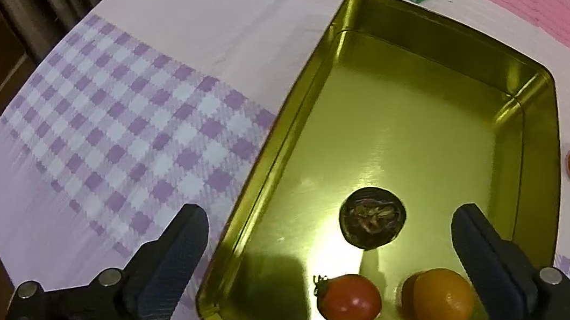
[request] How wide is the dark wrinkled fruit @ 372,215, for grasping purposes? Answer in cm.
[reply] 3.9
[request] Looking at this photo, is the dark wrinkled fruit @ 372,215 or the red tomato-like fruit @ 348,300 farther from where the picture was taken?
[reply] dark wrinkled fruit
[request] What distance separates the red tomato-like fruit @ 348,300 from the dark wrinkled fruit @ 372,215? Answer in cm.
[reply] 5.0
